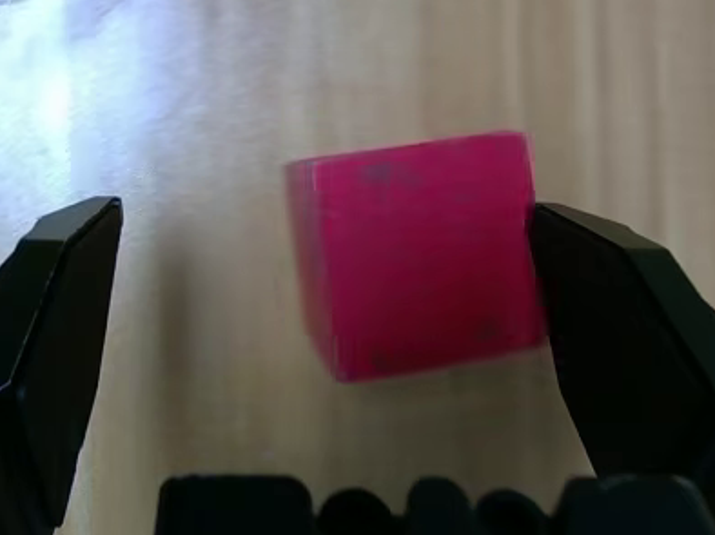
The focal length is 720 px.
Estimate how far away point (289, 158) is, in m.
0.164
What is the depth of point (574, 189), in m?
0.169
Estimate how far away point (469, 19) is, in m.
0.169
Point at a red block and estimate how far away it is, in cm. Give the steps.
Location: (420, 247)
Edges: (404, 146), (436, 368)
Span in pixels = sqrt((436 - 404)^2 + (368 - 146)^2) = 224 px
True span: about 3.7 cm
Depth = focal length * true span / span in pixels = 720 * 3.7 / 224 = 11.9 cm
